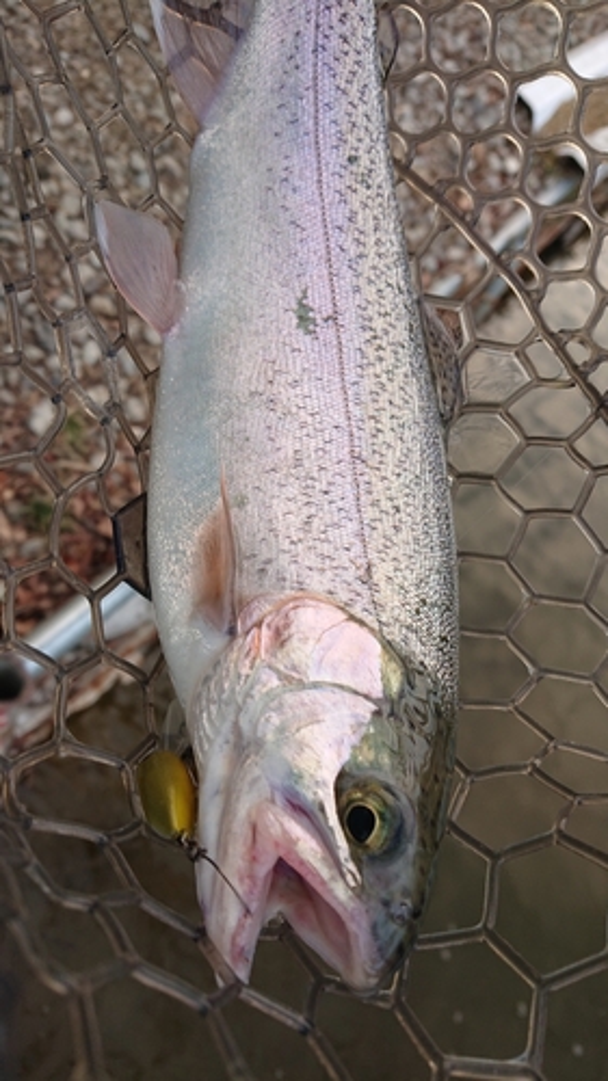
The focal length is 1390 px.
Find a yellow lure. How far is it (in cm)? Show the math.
Position in the image: (167, 794)
Edge pixels: (154, 751), (178, 837)
Apparent size = sqrt((178 - 154)^2 + (837 - 751)^2) = 89 px
Physical size ≈ 2.3 cm
Distance from the camera = focal length * physical size / apparent size = 1390 * 2.3 / 89 = 35.9 cm
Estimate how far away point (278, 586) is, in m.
0.359
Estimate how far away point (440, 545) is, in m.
0.377
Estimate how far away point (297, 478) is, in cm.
36.4
